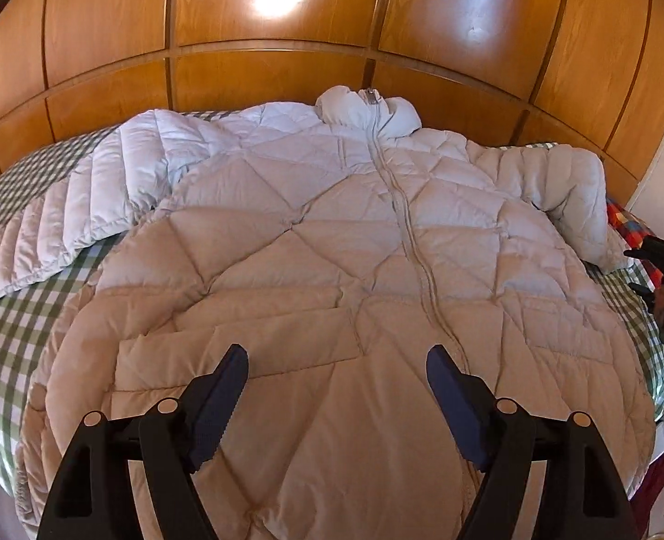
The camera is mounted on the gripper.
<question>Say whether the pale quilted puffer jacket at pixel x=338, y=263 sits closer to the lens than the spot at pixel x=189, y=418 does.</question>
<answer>no</answer>
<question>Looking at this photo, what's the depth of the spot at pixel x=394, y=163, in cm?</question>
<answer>34.3</answer>
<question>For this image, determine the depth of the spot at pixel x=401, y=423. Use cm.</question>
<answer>13.0</answer>
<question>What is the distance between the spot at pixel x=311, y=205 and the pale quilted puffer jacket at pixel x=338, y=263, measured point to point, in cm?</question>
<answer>7.3</answer>
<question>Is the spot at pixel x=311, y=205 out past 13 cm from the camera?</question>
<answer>yes</answer>
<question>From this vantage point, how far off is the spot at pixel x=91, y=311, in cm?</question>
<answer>12.6</answer>
